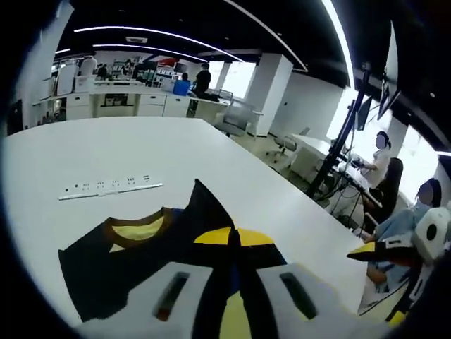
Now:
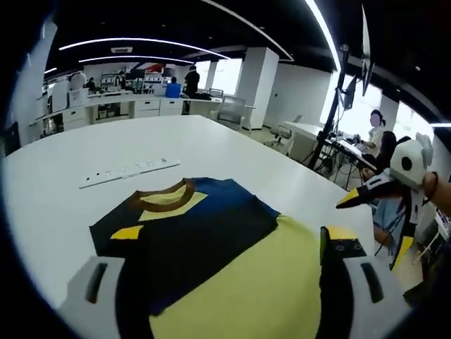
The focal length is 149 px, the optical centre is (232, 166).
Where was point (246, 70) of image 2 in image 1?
[259, 76]
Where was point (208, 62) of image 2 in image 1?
[222, 63]
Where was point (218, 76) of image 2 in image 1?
[230, 78]
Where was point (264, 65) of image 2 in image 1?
[277, 72]
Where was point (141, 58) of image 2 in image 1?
[155, 50]
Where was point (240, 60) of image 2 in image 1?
[254, 64]
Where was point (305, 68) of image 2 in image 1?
[318, 81]
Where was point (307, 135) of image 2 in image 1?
[312, 150]
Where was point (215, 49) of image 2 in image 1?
[230, 50]
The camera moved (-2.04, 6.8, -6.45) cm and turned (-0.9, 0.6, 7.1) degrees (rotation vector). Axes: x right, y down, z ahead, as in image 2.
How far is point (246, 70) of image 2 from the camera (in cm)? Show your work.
Same point in image 1: (259, 76)
Lens distortion: too large to triangulate
Depth by eye ≈ 397.7 cm
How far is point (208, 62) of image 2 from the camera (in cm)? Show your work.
Same point in image 1: (222, 63)
Lens distortion: too large to triangulate
Depth by eye ≈ 562.7 cm
